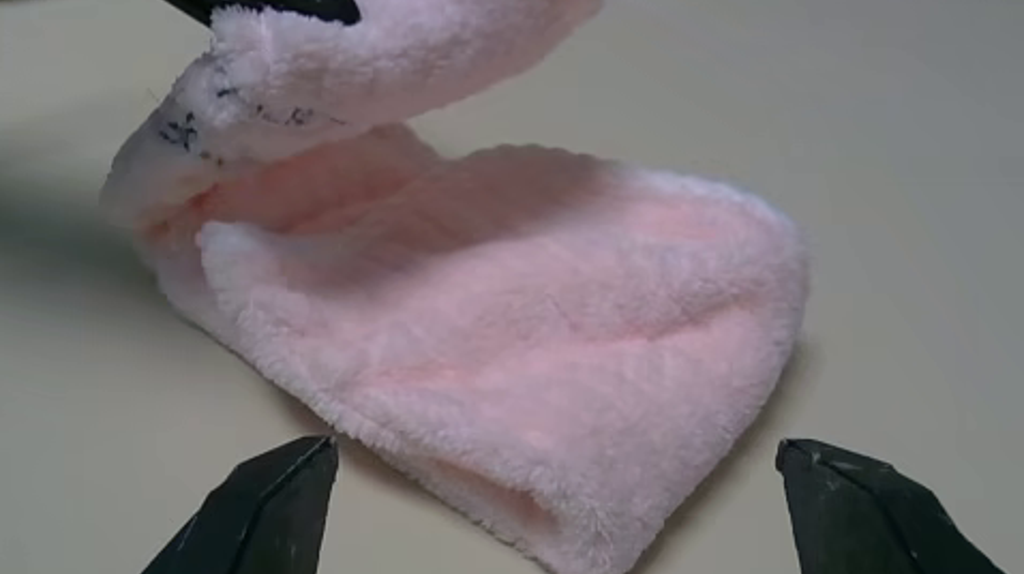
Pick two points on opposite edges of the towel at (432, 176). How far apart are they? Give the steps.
True size ≈ 16.9 cm
Opposite edges: (217, 15), (753, 417)
Size in pixels = √((753 - 217)² + (417 - 15)²) = 670 px
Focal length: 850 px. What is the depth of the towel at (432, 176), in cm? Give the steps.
Depth = focal length × true size / size in pixels = 850 × 16.9 / 670 = 21.4 cm
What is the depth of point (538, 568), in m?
0.196
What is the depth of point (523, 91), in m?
0.390
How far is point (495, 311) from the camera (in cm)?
22.9
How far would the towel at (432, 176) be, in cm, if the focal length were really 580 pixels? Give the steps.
Depth = focal length × true size / size in pixels = 580 × 16.9 / 670 = 14.6 cm
